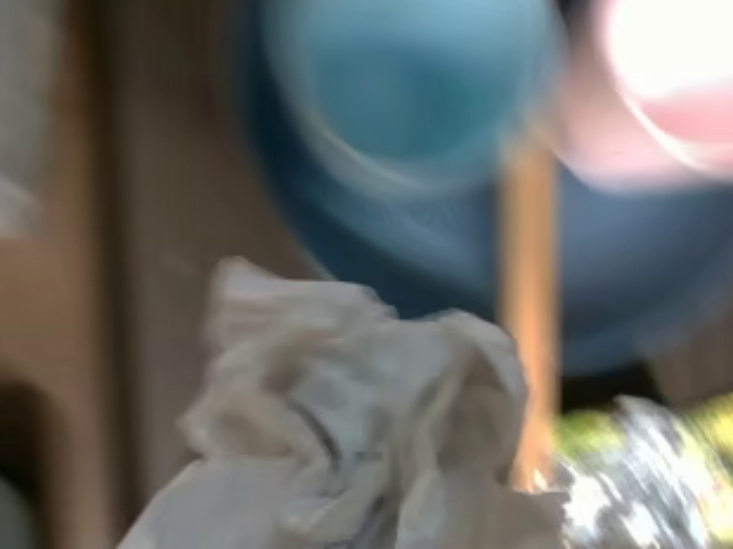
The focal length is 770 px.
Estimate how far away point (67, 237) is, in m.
0.283
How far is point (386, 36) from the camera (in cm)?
22.0
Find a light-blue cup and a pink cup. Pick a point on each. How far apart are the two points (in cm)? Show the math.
Light-blue cup: pixel (412, 20), depth ≈ 22.3 cm
Pink cup: pixel (710, 74), depth ≈ 23.9 cm
Offset across the image ≈ 9.5 cm
Depth offset = 23.9 − 22.3 = 1.6 cm
Total distance = √(offset across the image² + depth offset²) = √(9.5² + 1.6²) = 9.6 cm
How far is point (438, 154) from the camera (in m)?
0.216
